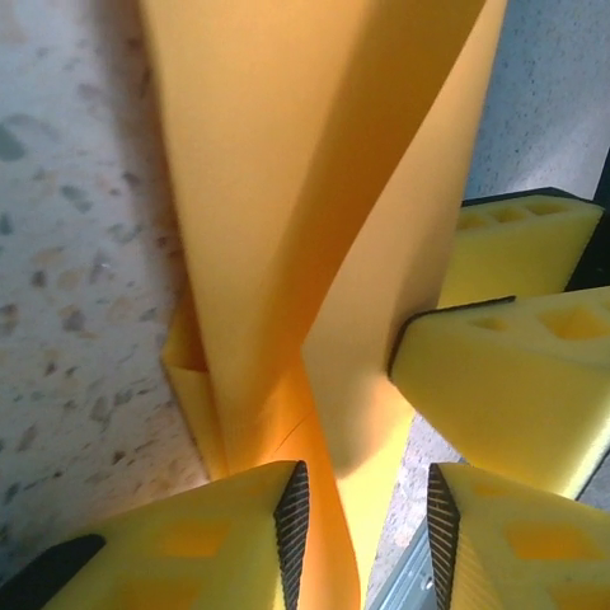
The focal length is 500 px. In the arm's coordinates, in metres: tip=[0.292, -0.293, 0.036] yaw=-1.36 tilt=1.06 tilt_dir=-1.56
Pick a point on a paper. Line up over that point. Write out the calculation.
Paper: at (310, 191)
Where the gripper would land: (331, 467)
Offset right in the picture: about 0.012 m (measured parallel to the ground, though from here the point appears left of the landing spot)
Offset up in the picture: about 0.052 m
Picture right, in the arm's axes = (cos(yaw), sin(yaw)) = (cos(-1.36), sin(-1.36)) = (0.209, -0.978)
Picture up, in the arm's axes = (-sin(yaw), cos(yaw)) = (0.978, 0.209)
Move = offset right * picture right + offset up * picture up = 0.012 * (0.209, -0.978) + 0.052 * (0.978, 0.209) = (0.053, -0.001) m
New position = tip + move = (0.292, -0.293) + (0.053, -0.001) = (0.345, -0.294) m
Length of the move = sqrt(0.053^2 + (-0.001)^2) = 0.053 m
Lined up before the move (within 0.02 m)? 0.053 >= 0.02, so no
